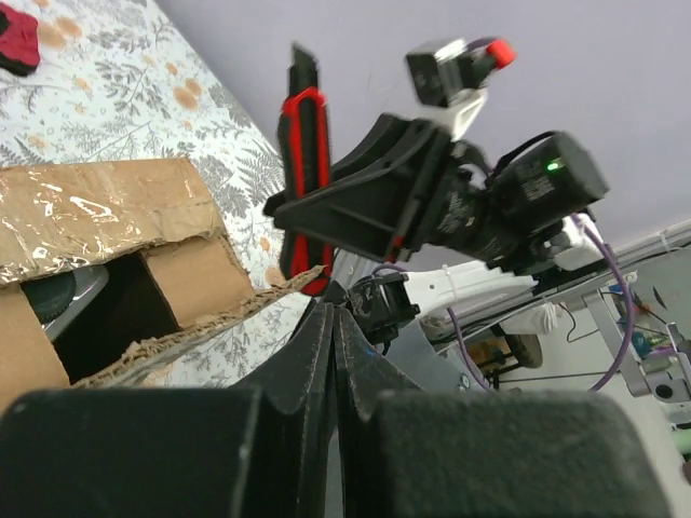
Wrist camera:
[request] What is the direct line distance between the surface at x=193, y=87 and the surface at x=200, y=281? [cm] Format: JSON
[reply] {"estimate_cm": 53.9}
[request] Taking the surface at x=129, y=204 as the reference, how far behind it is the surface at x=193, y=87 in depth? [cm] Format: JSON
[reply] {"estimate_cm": 44.5}
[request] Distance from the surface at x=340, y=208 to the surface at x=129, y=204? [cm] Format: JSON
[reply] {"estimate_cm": 12.6}
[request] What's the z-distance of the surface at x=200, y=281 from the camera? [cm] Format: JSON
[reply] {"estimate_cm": 22.7}
